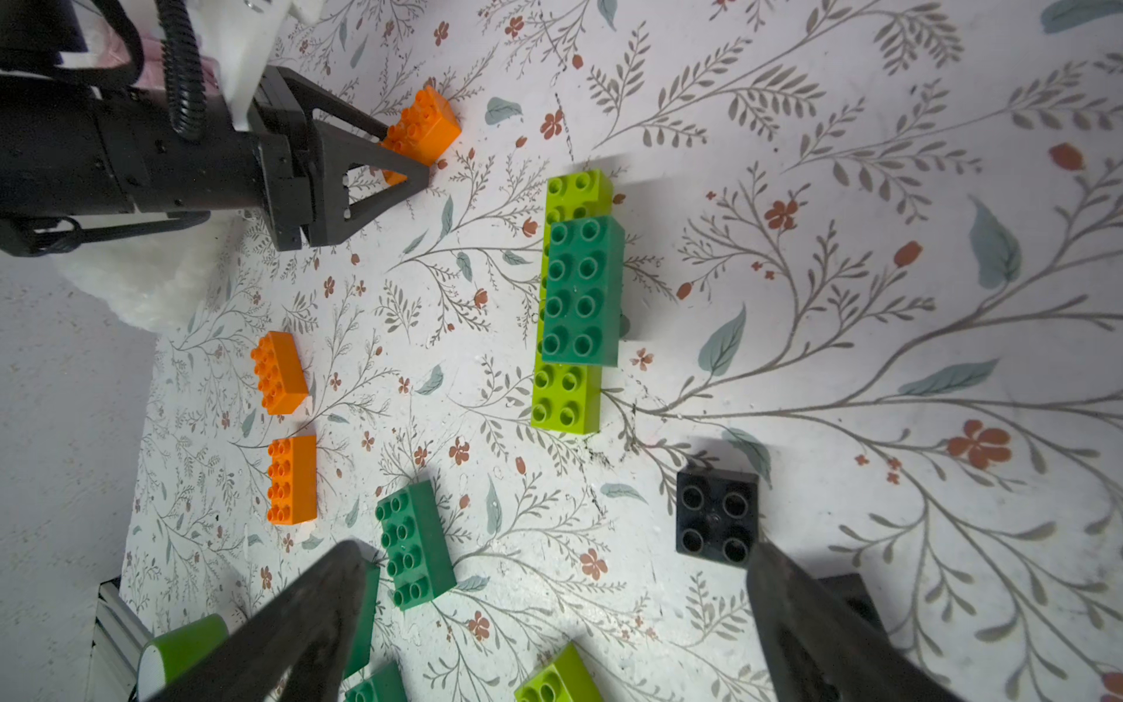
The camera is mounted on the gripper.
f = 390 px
Moving your eyes upward from the bottom of the picture, which do you hit first: the dark green lego brick at (419, 564) or the lime green brick at (567, 674)?

the lime green brick

If a fog effect that thickens with distance were added to this image, which of the lime green brick at (567, 674) or the orange brick at (282, 386) would look more washed out?

the orange brick

Seen from the camera, is the motion left or right when the hand shifts sideways from where the lime green brick at (567, 674) is to where the orange brick at (282, 386) is?

left

In a horizontally mirrored copy of this shot, the lime green brick at (567, 674) sits on which side of the orange brick at (282, 386), left or right?

left

Starting at the camera, which would the arm touch after the shorter straight move, the lime green brick at (567, 674) or the orange brick at (282, 386)?

the lime green brick

If the photo is revealed on screen with a downward wipe, which of the orange brick at (282, 386) or the lime green brick at (567, 674) shows up first?

the orange brick

